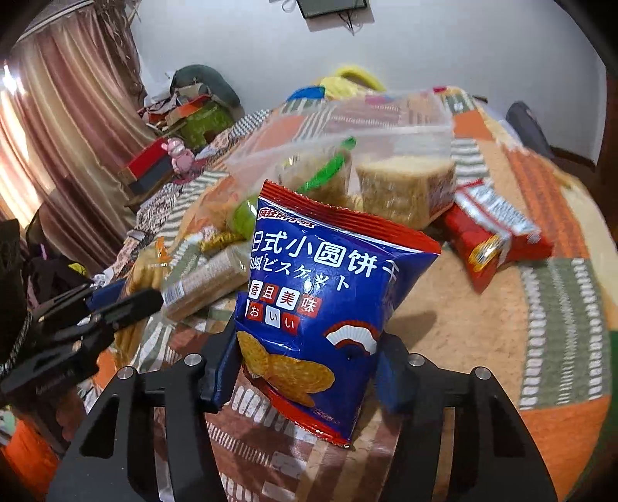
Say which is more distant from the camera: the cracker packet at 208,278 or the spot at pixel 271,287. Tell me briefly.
the cracker packet at 208,278
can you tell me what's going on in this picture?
a gripper is holding a blue and red snack packet above a patterned cloth, with other wrapped snacks and a clear plastic container behind it.
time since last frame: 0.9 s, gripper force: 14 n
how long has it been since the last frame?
it's been 0.9 s since the last frame.
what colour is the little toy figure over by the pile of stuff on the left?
the little toy figure is pink.
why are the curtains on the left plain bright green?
they aren't, they're brownish and striped
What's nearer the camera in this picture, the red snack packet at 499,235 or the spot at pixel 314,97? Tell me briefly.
The red snack packet at 499,235 is nearer the lens.
